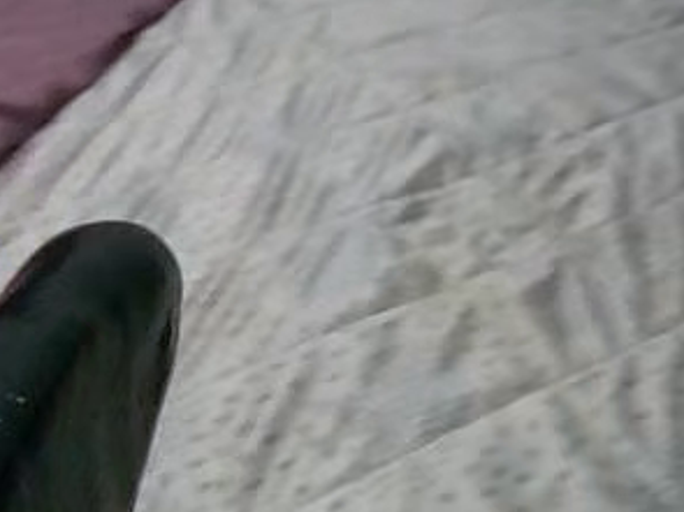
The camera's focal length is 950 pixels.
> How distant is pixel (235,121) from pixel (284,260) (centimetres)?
16.2 centimetres
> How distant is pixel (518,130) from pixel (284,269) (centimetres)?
22.4 centimetres
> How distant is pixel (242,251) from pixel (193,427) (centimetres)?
13.6 centimetres
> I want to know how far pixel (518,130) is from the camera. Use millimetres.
689 millimetres
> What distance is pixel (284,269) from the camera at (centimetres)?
57.6 centimetres
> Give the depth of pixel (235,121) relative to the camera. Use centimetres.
70.2 centimetres
